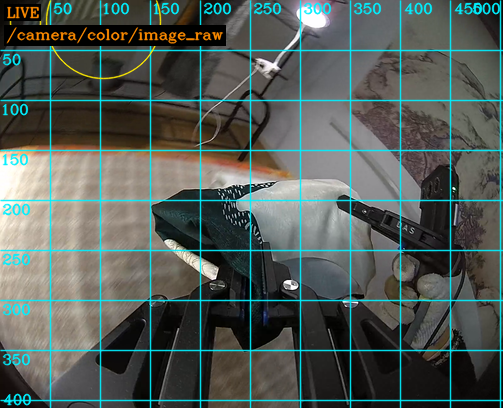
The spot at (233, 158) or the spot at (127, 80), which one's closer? the spot at (127, 80)
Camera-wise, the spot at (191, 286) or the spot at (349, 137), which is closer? the spot at (191, 286)
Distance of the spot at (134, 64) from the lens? 75.0 cm
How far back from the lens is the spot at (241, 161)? 112.6 cm
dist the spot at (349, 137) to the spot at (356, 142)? 5.3 cm
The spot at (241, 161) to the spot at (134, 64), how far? 90.3 cm
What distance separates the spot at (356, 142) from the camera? 89.4 cm
